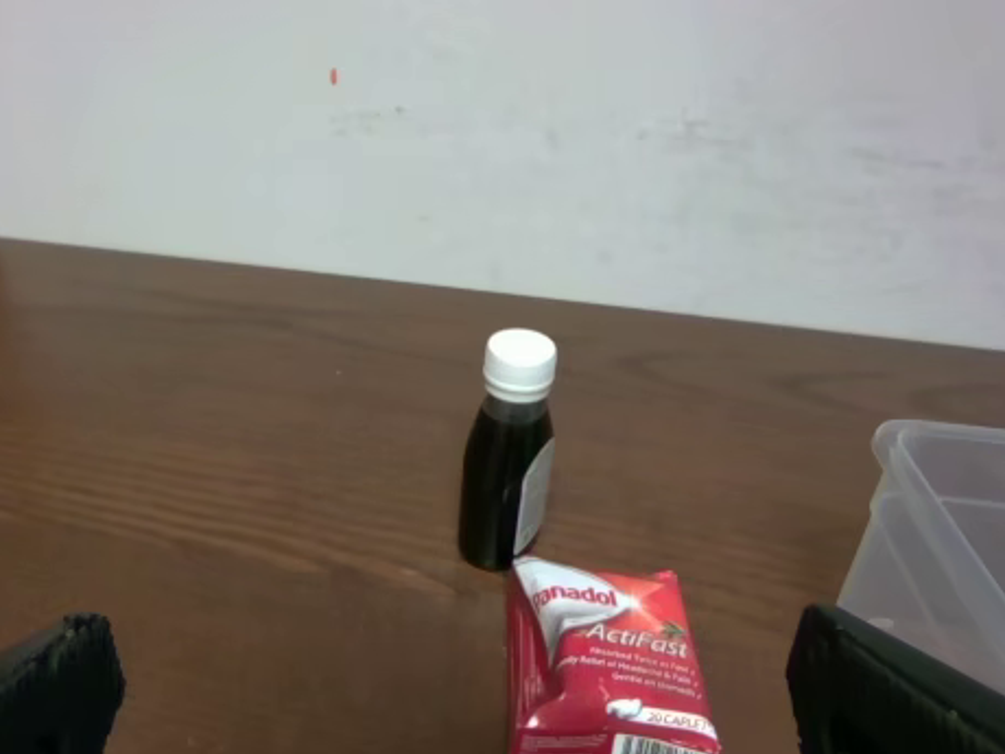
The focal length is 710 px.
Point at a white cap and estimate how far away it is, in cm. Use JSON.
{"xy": [523, 352], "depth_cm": 29.4}
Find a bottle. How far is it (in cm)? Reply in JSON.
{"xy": [507, 460], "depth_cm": 31.0}
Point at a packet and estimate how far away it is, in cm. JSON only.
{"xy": [610, 709], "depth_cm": 23.7}
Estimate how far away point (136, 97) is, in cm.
60.0
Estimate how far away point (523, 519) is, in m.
0.325
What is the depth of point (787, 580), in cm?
34.3
